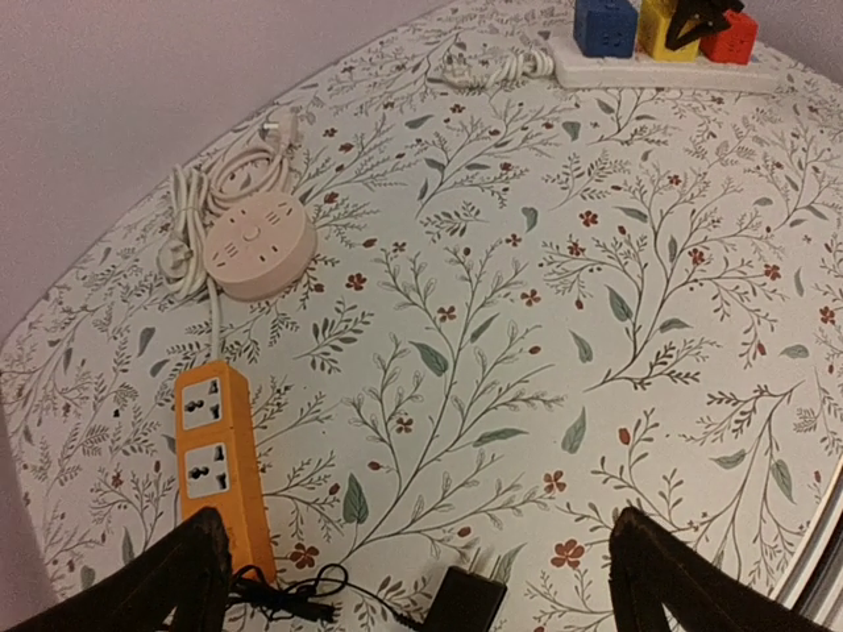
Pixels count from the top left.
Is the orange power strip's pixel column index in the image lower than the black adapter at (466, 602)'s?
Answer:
yes
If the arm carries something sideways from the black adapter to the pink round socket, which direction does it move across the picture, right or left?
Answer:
left
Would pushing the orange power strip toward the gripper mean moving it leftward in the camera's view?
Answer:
no
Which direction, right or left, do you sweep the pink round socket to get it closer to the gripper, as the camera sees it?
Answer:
right
